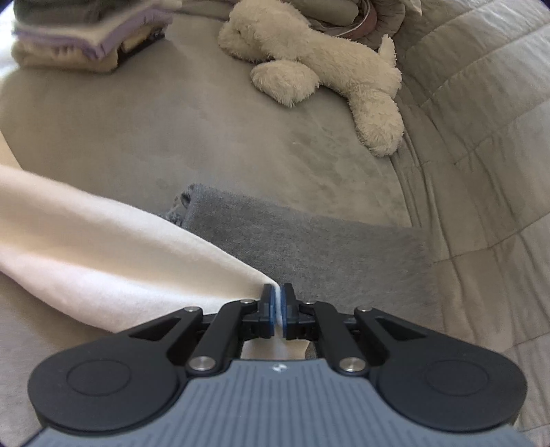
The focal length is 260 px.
The distance between the lens and pixel 161,215 is 18cm.
The distance between the lens and pixel 459,330 is 23cm.
The distance between the lens and pixel 217,357 is 6cm.
The distance between the lens and pixel 434,315 is 21cm.
